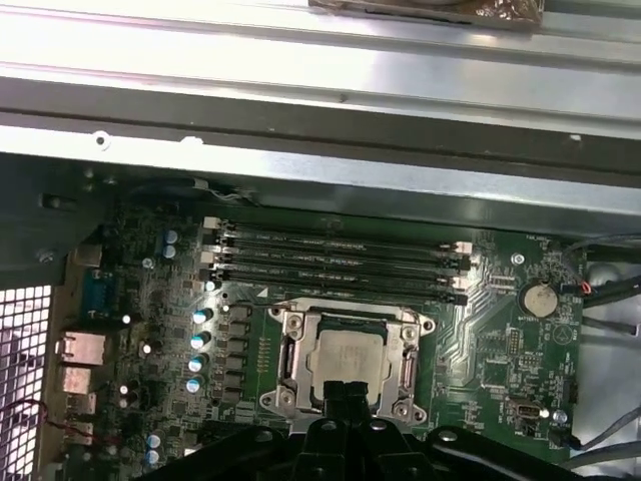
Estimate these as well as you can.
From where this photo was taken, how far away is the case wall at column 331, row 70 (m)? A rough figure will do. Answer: 0.27 m
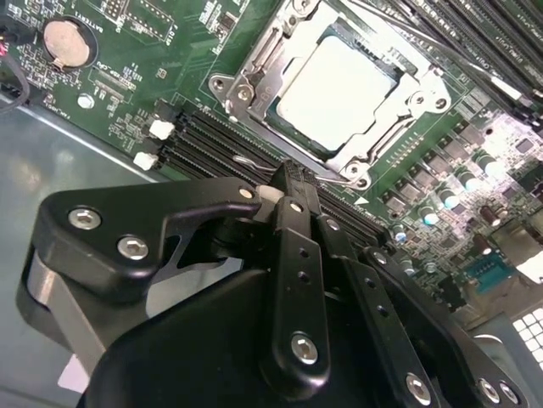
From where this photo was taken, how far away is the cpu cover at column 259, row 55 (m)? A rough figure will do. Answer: 0.15 m
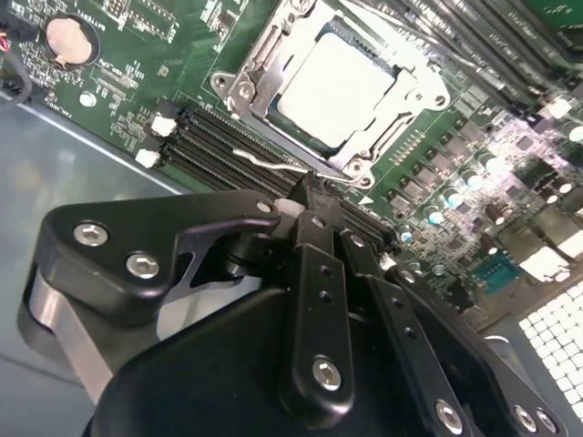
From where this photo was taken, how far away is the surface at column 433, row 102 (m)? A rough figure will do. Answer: 0.18 m
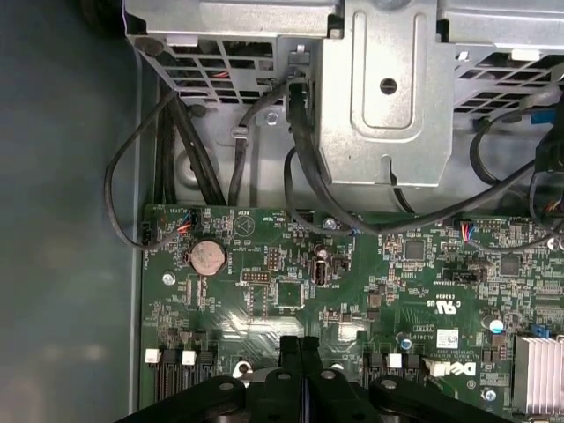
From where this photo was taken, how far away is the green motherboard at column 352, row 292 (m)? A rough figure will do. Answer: 0.21 m
